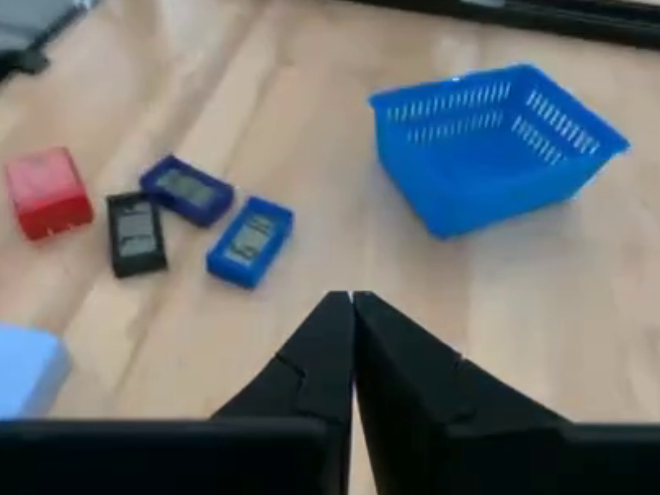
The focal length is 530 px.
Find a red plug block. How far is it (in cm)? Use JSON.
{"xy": [43, 180], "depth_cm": 35.3}
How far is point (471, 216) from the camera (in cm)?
35.6
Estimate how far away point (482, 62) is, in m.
0.53
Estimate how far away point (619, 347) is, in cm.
31.9
